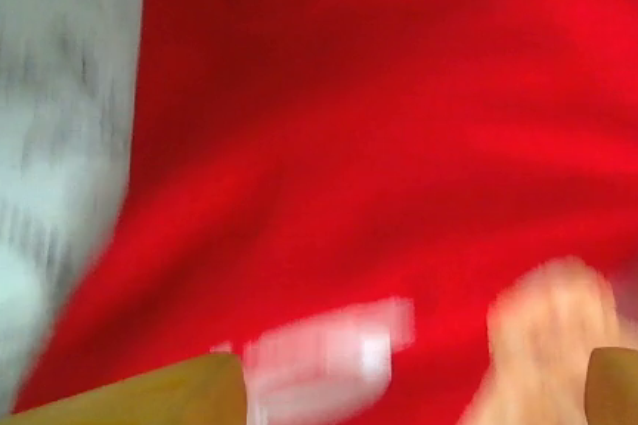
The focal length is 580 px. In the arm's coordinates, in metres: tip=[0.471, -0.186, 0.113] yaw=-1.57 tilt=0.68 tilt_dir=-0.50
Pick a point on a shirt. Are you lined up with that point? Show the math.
Shirt: at (415, 106)
Going straight down, the gripper lands at: (310, 313)
Offset right in the image ≈ 0.034 m
Offset up in the image ≈ 0.066 m
Image right, in the arm's axes = (cos(yaw), sin(yaw)) = (cos(-1.57), sin(-1.57)) = (0.001, -1.000)
Image up, in the arm's axes = (-sin(yaw), cos(yaw)) = (1.000, 0.001)
Move = offset right × image right + offset up × image up = 0.034 × (0.001, -1.000) + 0.066 × (1.000, 0.001) = (0.066, -0.034) m
Goal = tip + move = (0.471, -0.186) + (0.066, -0.034) = (0.537, -0.220) m
Distance to move = √(0.066² + (-0.034)²) = 0.074 m
Lined up (within 0.02 m)? 0.074 ≥ 0.02, so no
